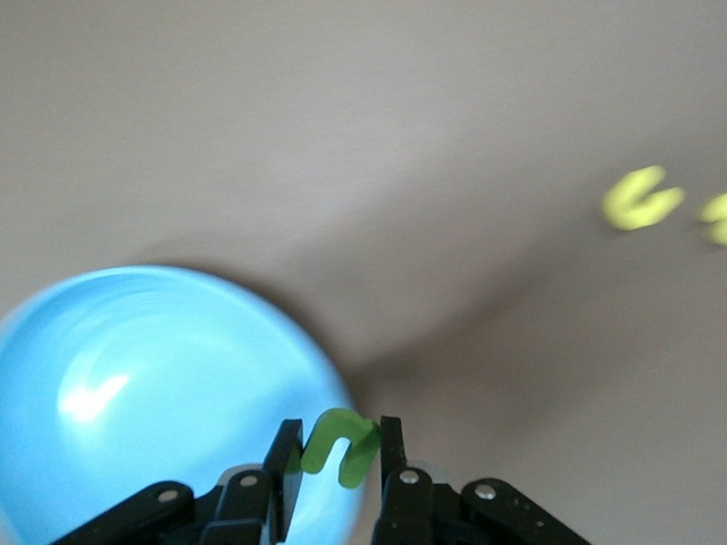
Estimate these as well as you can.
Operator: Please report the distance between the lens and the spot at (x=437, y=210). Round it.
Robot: I'd estimate 22 cm.
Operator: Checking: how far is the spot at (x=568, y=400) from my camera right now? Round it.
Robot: Approximately 23 cm.
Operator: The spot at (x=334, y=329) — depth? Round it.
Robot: That's 23 cm.
